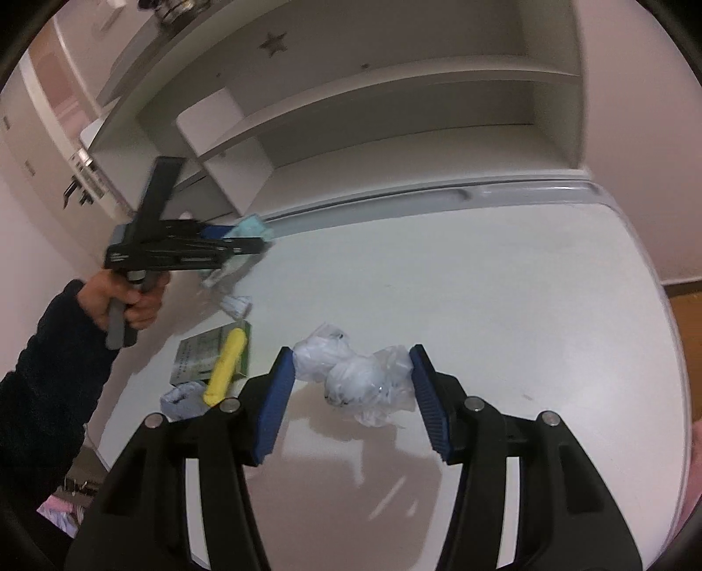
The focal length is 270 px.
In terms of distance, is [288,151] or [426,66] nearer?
[426,66]

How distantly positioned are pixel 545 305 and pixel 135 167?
67.6 cm

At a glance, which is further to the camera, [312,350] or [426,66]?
[426,66]

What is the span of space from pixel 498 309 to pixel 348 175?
0.250 meters

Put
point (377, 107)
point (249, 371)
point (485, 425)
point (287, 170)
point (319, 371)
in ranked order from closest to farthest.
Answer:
point (485, 425) → point (319, 371) → point (249, 371) → point (377, 107) → point (287, 170)

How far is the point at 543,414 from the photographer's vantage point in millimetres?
63

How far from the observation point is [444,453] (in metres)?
0.066

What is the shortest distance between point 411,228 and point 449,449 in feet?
0.656

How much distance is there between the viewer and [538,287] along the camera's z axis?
15.8 centimetres

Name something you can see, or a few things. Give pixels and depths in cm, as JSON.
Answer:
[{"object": "green booklet", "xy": [198, 356], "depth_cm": 22.1}, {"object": "pack", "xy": [252, 226], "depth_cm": 27.6}, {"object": "small wrapper", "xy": [237, 303], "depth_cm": 25.5}, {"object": "bluish wad", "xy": [182, 400], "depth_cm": 18.0}, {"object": "yellow tube", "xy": [226, 367], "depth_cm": 18.6}, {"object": "table", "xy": [483, 286], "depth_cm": 17.7}]

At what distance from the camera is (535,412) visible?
0.383ft

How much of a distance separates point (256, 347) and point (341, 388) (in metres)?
0.134

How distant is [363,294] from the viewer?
210 millimetres

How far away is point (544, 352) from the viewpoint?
0.134m

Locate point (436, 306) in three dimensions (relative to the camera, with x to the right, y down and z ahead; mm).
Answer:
(60, 13, 182)

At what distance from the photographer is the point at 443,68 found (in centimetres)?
18.6

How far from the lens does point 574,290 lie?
0.473 ft

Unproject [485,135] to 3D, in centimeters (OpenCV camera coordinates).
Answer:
(18.3, -20.6, 29.0)
